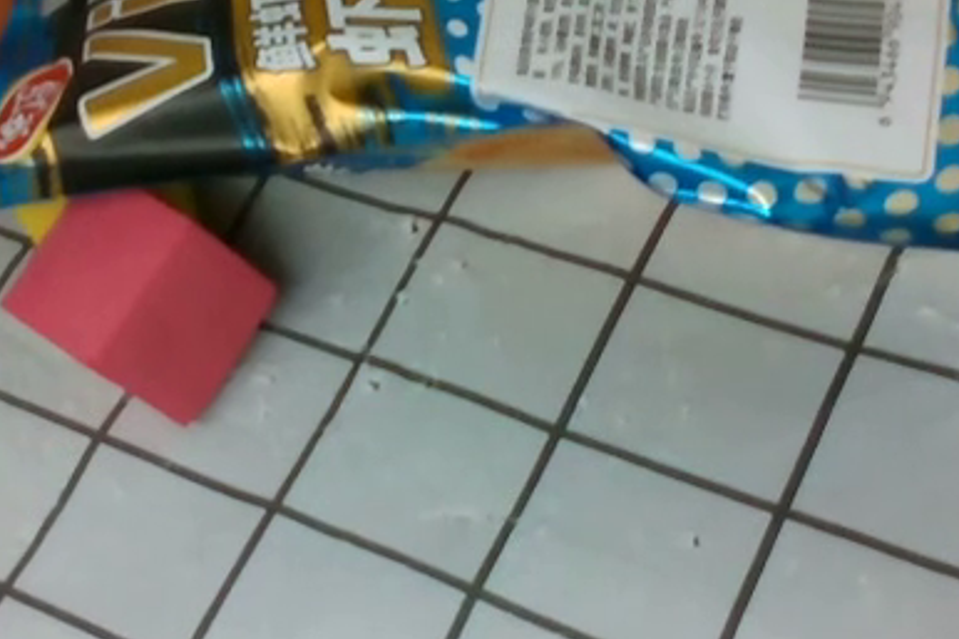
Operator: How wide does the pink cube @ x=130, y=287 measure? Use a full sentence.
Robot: Width-wise, the pink cube @ x=130, y=287 comes in at 1.9 inches.
